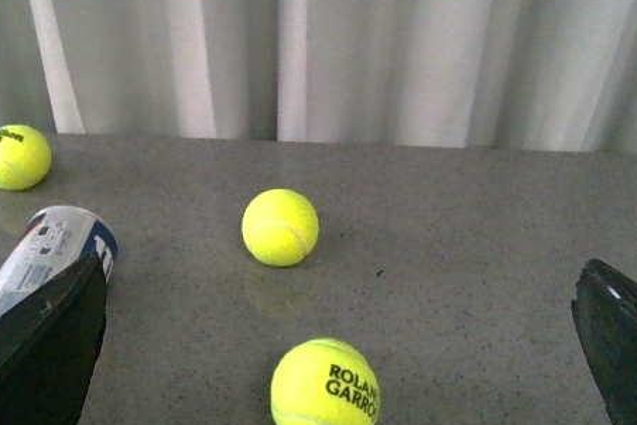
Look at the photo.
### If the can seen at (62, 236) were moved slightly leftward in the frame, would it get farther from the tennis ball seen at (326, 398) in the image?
Yes.

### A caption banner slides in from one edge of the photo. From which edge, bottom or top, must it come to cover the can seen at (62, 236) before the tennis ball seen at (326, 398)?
Top.

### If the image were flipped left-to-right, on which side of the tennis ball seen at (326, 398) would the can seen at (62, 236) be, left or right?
Right.

